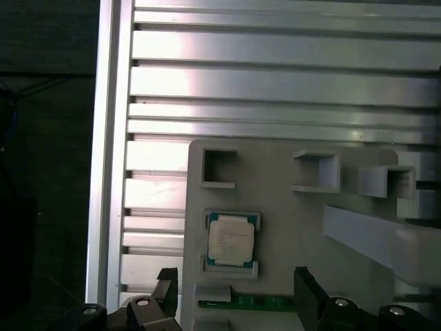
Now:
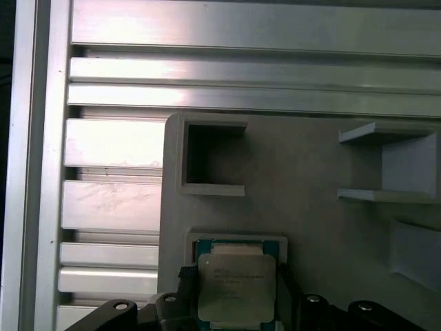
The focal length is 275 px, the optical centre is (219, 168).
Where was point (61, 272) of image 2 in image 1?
[124, 234]
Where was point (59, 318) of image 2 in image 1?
[123, 261]
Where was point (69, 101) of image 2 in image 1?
[129, 130]
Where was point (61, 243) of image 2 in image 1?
[124, 217]
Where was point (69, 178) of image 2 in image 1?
[128, 177]
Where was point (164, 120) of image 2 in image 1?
[187, 142]
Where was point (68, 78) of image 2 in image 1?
[128, 116]
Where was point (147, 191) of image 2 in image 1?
[176, 185]
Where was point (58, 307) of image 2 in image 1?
[123, 255]
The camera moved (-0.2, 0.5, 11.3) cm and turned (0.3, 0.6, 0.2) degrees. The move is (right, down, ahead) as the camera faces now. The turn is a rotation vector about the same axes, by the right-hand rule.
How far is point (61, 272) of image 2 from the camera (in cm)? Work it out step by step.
In image 1: (124, 234)
Lens distortion: small
With the camera's turn undone = (124, 234) rotated by (-0.3, -0.6, -0.2) degrees = (121, 236)
Disparity in x = 121 − 61 = 60 px
Pixels from centre = 121 − 219 = -98 px
Depth = (focal length × move right − pixels from centre × move ahead) ÷ disparity = (275 × (-0.2) − (-98) × 11.3) ÷ 60 = (-55 − (-1107.4)) ÷ 60 = 1052.4 ÷ 60 = 17.5 cm
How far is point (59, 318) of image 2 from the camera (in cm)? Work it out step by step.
In image 1: (123, 261)
Lens distortion: small
With the camera's turn undone = (123, 261) rotated by (-0.3, -0.6, -0.2) degrees = (120, 263)
Disparity in x = 120 − 59 = 61 px
Pixels from centre = 120 − 219 = -99 px
Depth = (focal length × move right − pixels from centre × move ahead) ÷ disparity = (275 × (-0.2) − (-99) × 11.3) ÷ 61 = (-55 − (-1118.7)) ÷ 61 = 1063.7 ÷ 61 = 17.4 cm
